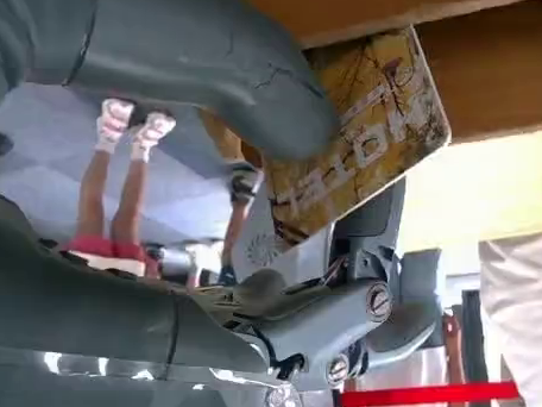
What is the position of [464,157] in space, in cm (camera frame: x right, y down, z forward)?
(16.2, -3.8, 41.5)

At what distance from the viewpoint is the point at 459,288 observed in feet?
11.240

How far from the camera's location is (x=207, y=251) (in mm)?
3028

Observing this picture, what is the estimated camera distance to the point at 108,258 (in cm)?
148.2

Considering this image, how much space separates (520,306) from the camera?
65.7 cm

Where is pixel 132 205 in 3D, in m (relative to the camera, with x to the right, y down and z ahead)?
(-0.411, 0.003, 1.621)

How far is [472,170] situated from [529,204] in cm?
11.0

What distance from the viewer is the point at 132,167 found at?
67.70 inches

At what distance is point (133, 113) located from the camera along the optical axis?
168.0 centimetres

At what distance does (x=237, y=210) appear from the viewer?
7.833 feet

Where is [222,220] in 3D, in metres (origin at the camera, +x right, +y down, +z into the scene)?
(-0.225, 0.082, 2.572)

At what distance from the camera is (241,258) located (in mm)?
1389

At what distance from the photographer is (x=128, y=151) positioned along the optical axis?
184.5 centimetres
